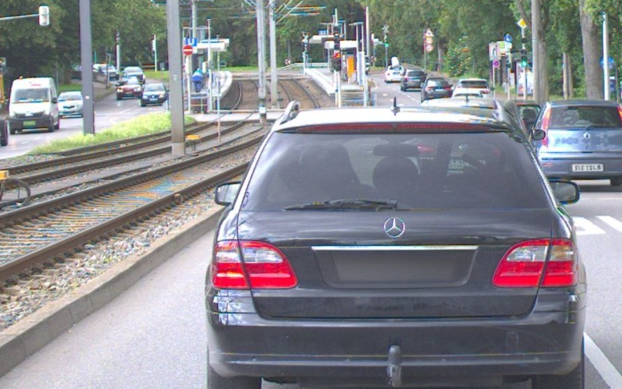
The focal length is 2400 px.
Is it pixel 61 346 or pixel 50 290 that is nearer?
pixel 61 346

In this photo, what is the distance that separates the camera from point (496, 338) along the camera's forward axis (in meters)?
10.2

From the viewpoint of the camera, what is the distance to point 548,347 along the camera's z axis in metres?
10.2

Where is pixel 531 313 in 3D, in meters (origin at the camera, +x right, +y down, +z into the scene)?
(0.95, 0.51, 10.30)

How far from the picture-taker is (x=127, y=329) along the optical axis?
15.9 m

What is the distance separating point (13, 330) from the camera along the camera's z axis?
14914 mm

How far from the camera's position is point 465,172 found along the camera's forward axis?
10.4m

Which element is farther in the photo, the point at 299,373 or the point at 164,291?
the point at 164,291

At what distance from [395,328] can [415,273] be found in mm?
255

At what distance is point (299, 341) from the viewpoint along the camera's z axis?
404 inches

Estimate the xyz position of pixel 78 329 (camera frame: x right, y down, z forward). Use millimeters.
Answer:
(-1459, 845, 15231)

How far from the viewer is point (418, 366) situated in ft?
33.4

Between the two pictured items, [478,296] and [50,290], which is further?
[50,290]

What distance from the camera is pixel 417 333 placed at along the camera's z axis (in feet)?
33.7

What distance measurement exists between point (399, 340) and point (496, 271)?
1.66 feet

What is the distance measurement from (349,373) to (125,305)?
739cm

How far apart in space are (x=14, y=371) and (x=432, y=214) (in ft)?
10.9

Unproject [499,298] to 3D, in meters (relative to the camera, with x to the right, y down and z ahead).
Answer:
(0.81, 0.44, 10.26)

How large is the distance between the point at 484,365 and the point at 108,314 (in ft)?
22.4

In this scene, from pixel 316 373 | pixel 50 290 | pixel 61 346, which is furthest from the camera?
pixel 50 290

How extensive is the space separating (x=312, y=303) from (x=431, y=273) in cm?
53

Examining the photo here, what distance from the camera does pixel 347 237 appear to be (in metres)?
10.3

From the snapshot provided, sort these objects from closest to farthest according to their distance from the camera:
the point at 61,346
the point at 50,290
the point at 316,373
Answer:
1. the point at 316,373
2. the point at 61,346
3. the point at 50,290
